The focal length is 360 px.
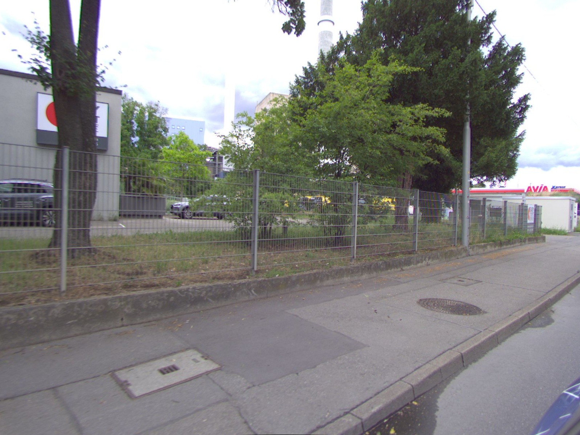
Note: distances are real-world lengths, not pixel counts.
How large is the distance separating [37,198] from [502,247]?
1370 cm

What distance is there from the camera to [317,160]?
8.81 m

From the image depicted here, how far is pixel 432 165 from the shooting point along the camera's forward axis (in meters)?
19.9

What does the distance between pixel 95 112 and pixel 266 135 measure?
4177 mm

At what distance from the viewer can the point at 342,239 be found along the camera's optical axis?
9385 millimetres

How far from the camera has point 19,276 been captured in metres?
4.12

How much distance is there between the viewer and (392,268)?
25.4 ft

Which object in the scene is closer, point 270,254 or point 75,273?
point 75,273

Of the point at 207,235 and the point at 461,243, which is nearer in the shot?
the point at 207,235

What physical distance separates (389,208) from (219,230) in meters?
4.64

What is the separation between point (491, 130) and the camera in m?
12.0

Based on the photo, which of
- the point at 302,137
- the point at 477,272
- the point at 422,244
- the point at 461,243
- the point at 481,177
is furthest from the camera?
the point at 481,177

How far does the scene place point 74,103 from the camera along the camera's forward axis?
4.64 meters

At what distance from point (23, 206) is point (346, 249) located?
20.1ft

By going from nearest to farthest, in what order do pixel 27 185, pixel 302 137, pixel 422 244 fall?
1. pixel 27 185
2. pixel 302 137
3. pixel 422 244

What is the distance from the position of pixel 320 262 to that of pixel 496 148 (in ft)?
51.6

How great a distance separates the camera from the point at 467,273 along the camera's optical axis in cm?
818

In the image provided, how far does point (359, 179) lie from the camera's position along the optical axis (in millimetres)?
8862

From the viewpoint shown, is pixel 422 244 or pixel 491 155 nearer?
pixel 422 244

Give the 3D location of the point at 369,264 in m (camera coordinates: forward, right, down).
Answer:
(7.19, 1.59, 0.89)

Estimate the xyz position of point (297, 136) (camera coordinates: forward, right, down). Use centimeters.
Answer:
(898, 18, -194)

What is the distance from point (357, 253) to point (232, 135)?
3791 mm

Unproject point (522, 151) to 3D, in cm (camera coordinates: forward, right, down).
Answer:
(1764, 1135, -310)
